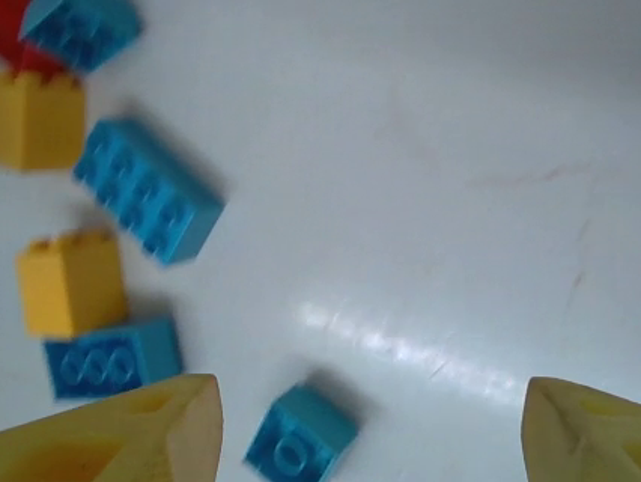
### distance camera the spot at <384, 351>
Approximately 22.6 cm

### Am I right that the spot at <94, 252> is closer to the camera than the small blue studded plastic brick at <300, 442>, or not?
Nope

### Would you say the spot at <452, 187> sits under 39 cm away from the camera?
Yep

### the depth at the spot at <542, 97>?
Approximately 18.0 cm

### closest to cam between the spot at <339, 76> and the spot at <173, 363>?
The spot at <339, 76>

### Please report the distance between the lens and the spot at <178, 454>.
Approximately 7.9 cm

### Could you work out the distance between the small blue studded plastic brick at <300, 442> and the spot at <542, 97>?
Approximately 15.1 cm

